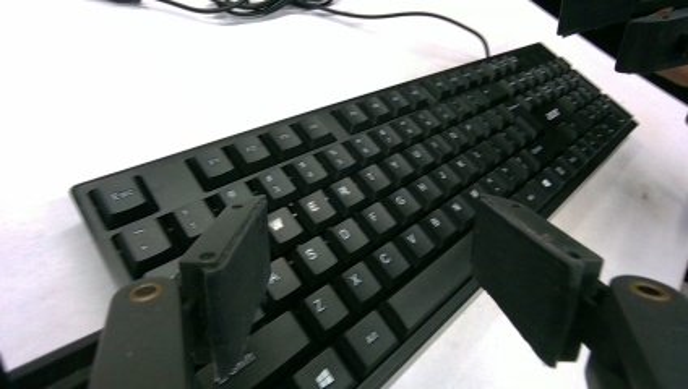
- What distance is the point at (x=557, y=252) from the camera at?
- Approx. 7 cm.
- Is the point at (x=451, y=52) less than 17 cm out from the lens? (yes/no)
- No.
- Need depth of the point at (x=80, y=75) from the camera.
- Approx. 19 cm.
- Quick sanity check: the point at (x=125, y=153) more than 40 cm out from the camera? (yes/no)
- No.
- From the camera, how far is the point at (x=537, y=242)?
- Approx. 7 cm.
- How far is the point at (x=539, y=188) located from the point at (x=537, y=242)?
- Approx. 17 cm.
